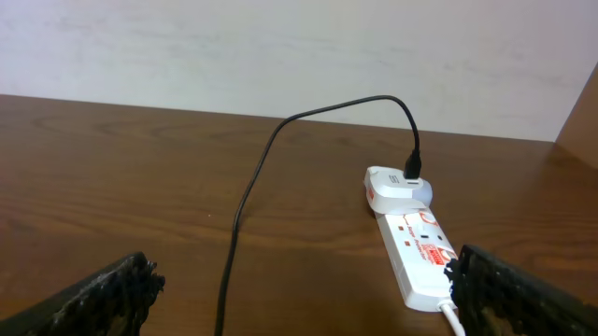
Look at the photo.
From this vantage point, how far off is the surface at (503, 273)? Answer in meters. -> 0.074 meters.
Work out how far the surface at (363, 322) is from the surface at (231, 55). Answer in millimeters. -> 491 millimeters.
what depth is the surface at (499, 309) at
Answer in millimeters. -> 73 millimeters.
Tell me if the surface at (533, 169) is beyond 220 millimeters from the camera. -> Yes.
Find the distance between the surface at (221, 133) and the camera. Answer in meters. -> 0.544 meters.
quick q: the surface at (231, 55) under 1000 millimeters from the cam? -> Yes.
